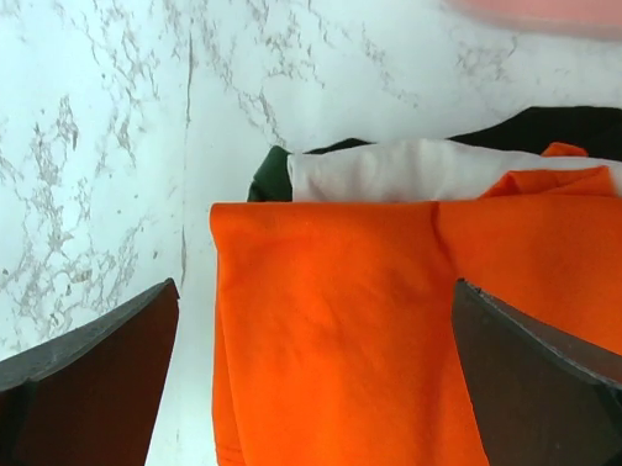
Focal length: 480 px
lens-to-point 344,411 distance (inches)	9
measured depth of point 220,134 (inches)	16
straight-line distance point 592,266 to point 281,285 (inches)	5
